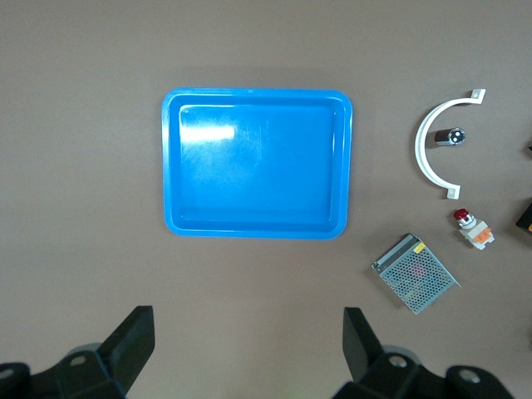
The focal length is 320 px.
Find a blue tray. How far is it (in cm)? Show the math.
Pixel: (255, 158)
Opposite edges: (163, 161), (349, 165)
Span in the image = sqrt((349 - 163)^2 + (165 - 161)^2) = 186 px
Actual span ≈ 33.5 cm
Depth = focal length * actual span / span in the image = 320 * 33.5 / 186 = 57.6 cm
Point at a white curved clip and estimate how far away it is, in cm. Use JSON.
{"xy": [477, 95], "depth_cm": 57.5}
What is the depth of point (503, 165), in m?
0.606
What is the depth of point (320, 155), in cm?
60.1
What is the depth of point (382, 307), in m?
0.649
